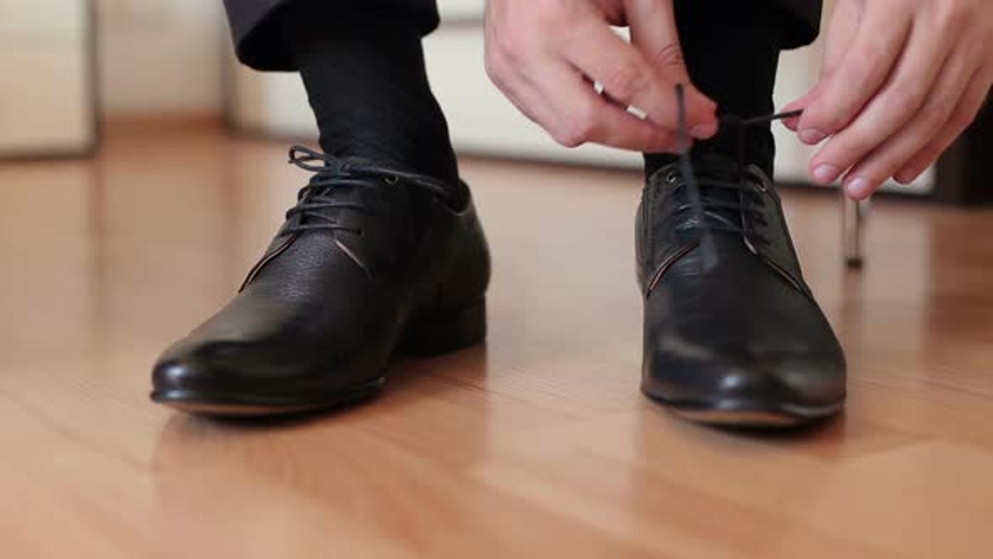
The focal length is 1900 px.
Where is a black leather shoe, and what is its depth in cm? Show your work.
Location: (337, 297)
Opposite edges: (169, 404), (472, 206)
Size in the image = sqrt((472 - 169)^2 + (404 - 206)^2) = 362 px
Real size: about 19.6 cm
Distance from the camera = focal length * real size / size in the image = 1900 * 19.6 / 362 = 102.9 cm
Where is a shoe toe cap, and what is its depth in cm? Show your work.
Location: (744, 376)
Opposite edges: (643, 372), (844, 379)
Size in the image = sqrt((844 - 643)^2 + (379 - 372)^2) = 201 px
Real size: about 9.8 cm
Distance from the camera = focal length * real size / size in the image = 1900 * 9.8 / 201 = 92.6 cm
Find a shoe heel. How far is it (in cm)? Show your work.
Location: (445, 332)
Opposite edges: (399, 346), (485, 319)
Size in the image = sqrt((485 - 399)^2 + (346 - 319)^2) = 90 px
Real size: about 5.3 cm
Distance from the camera = focal length * real size / size in the image = 1900 * 5.3 / 90 = 111.9 cm
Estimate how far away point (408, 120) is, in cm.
108.9
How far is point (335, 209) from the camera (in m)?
1.054
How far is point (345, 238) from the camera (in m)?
1.036
